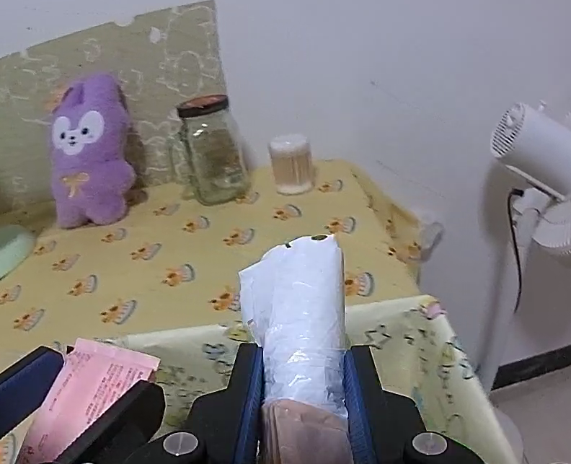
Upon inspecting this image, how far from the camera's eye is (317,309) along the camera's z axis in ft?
0.40

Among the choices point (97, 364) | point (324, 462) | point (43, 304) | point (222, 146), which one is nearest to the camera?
point (324, 462)

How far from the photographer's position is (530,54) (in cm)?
66.2

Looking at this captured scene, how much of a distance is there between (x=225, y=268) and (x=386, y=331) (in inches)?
10.44

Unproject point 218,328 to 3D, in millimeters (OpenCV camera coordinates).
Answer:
(-35, 50, 227)

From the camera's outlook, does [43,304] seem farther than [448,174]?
No

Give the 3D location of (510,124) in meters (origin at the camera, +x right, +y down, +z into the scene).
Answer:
(0.330, -0.161, 0.583)

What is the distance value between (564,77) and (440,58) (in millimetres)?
270

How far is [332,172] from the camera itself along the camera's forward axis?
0.66m

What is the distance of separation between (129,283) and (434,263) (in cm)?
60.5

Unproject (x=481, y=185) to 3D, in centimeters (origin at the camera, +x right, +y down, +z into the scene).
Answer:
(36.8, -8.9, 77.9)

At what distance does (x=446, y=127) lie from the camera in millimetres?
721

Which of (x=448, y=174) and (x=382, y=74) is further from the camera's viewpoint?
(x=448, y=174)

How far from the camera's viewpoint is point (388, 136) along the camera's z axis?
28.45 inches

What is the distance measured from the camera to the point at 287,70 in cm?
66.1

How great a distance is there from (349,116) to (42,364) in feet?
2.10

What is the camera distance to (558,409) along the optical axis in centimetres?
98.9

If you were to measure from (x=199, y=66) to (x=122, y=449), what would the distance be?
63.3 centimetres

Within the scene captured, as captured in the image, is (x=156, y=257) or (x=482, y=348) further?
(x=482, y=348)

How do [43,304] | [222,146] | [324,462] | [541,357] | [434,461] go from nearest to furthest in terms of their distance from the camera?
[434,461] → [324,462] → [43,304] → [222,146] → [541,357]

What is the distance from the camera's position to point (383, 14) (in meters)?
0.63

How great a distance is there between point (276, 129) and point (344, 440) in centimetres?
64.3

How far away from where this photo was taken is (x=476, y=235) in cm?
83.0
